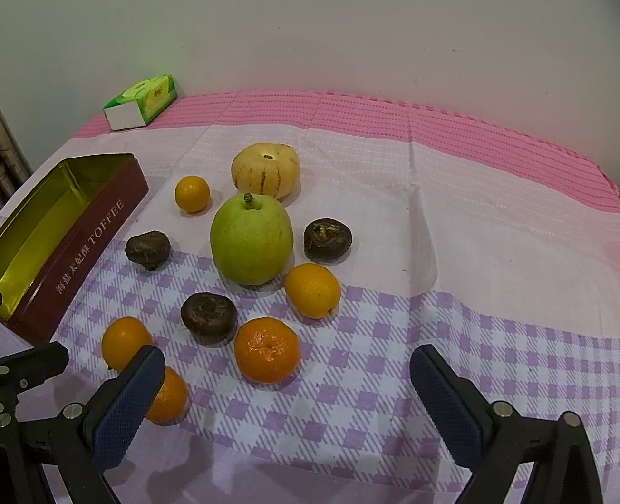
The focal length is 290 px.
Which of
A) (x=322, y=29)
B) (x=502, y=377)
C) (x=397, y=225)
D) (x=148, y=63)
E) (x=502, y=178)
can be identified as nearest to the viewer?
(x=502, y=377)

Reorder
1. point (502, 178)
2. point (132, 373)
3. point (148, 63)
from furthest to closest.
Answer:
point (148, 63)
point (502, 178)
point (132, 373)

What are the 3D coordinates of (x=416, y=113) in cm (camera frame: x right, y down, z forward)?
(18.0, -23.0, 42.7)

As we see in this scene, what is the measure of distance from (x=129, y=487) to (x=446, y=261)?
29.5cm

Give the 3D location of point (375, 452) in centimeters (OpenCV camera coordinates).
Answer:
(4.3, 12.2, 14.6)

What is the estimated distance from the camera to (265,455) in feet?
0.48

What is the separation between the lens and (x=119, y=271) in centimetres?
23.3

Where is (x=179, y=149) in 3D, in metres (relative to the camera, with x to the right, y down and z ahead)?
(-0.182, -0.148, 0.370)

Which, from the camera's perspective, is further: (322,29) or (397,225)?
(322,29)

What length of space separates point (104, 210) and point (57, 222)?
0.442 feet

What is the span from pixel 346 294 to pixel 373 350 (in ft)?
0.16

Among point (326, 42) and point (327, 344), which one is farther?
point (326, 42)

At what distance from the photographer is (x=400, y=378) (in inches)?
6.98

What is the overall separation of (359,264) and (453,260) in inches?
3.36

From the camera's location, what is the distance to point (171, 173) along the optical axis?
0.33 meters

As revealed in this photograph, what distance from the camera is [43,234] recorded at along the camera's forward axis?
0.27 metres

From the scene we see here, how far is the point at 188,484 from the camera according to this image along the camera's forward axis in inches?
5.06

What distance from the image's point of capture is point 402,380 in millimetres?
177

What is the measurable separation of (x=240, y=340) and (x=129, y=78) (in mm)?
662

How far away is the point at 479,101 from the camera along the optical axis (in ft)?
1.33

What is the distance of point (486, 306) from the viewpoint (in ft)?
0.69

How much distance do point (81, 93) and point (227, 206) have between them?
2.427 ft

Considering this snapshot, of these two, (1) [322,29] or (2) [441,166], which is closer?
(2) [441,166]
